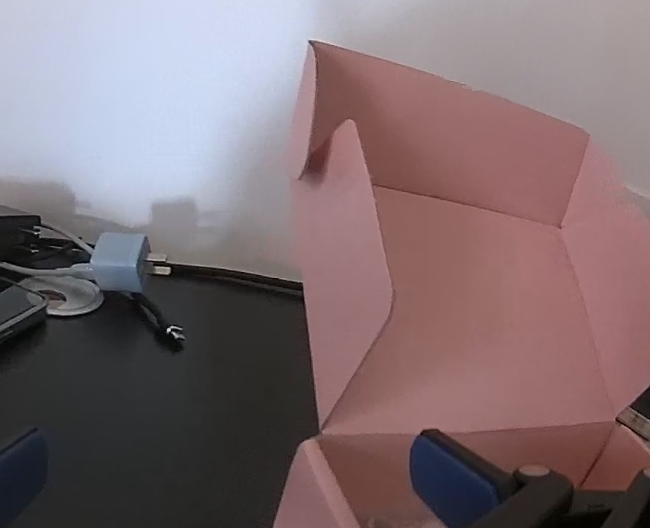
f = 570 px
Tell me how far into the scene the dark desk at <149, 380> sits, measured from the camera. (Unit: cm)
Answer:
about 28.7 centimeters
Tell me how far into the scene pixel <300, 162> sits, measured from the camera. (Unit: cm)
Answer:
about 21.6 centimeters
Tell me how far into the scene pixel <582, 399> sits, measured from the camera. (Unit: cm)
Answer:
about 24.5 centimeters
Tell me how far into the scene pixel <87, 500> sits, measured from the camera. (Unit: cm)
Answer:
about 19.5 centimeters
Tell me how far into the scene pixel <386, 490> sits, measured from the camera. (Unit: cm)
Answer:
about 20.6 centimeters
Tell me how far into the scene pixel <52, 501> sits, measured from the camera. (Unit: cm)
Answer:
about 18.7 centimeters
